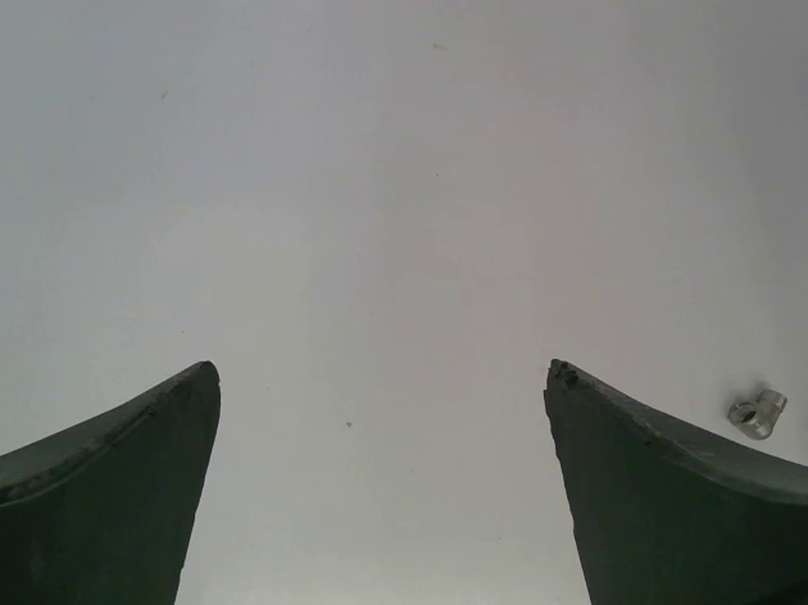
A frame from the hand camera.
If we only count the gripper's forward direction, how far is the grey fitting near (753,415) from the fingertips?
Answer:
About 139 mm
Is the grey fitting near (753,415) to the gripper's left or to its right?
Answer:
Right
